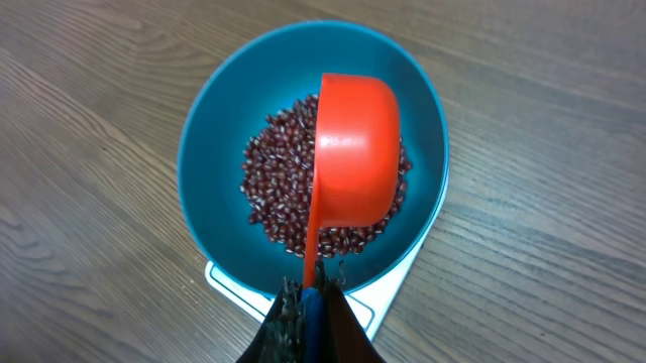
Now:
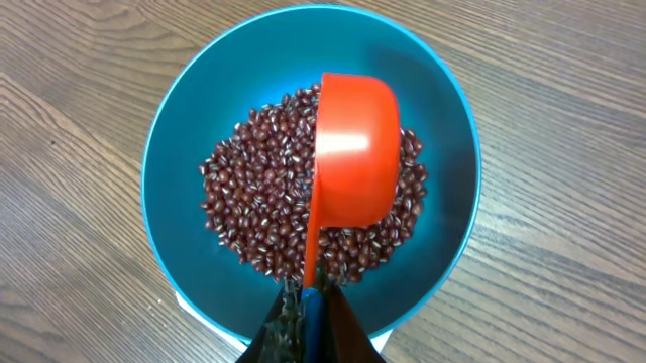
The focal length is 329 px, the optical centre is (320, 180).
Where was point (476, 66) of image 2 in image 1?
[467, 66]
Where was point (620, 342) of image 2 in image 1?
[603, 311]
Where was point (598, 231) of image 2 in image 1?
[581, 211]
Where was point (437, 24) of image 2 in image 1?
[431, 32]
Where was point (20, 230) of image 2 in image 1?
[78, 224]
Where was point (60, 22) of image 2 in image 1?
[109, 48]
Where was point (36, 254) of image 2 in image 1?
[91, 244]
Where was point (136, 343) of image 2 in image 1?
[173, 318]
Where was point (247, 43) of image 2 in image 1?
[261, 57]
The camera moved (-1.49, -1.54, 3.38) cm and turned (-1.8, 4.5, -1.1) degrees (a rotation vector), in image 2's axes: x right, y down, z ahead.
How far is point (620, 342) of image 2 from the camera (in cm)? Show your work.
Match in image 1: (603, 311)
Lens distortion: small
With the camera's turn undone = (603, 311) rotated by (1.8, -4.5, 1.1) degrees = (556, 297)
Shift in x = 556 - 620 = -64 px
Pixels from centre = 556 - 320 = 236 px
Depth = (focal length * move right - pixels from centre * move ahead) / shift = (329 * (-1.49) - 236 * 3.38) / (-64) = (-490.21 - 797.68) / (-64) = -1287.89 / (-64) = 20.1 cm
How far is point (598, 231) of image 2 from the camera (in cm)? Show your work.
Match in image 1: (581, 211)
Lens distortion: small
With the camera's turn undone = (581, 211) rotated by (1.8, -4.5, 1.1) degrees = (540, 204)
Shift in x = 540 - 598 = -58 px
Pixels from centre = 540 - 320 = 220 px
Depth = (focal length * move right - pixels from centre * move ahead) / shift = (329 * (-1.49) - 220 * 3.38) / (-58) = (-490.21 - 743.6) / (-58) = -1233.81 / (-58) = 21.3 cm
